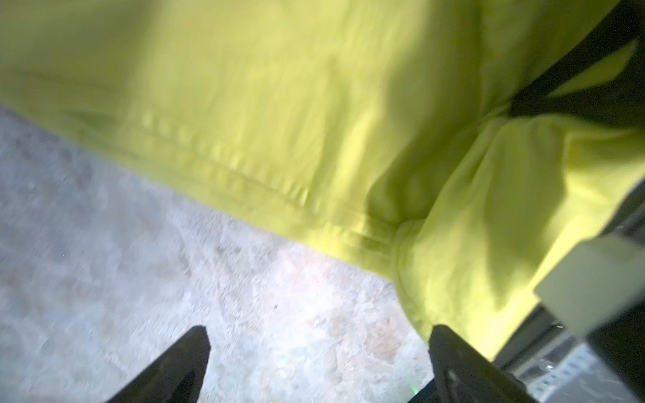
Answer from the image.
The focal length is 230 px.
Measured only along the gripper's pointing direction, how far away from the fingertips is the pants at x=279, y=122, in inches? 3 inches.
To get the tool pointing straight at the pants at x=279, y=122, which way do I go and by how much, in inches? Left by 1 inch, up by 3 inches.
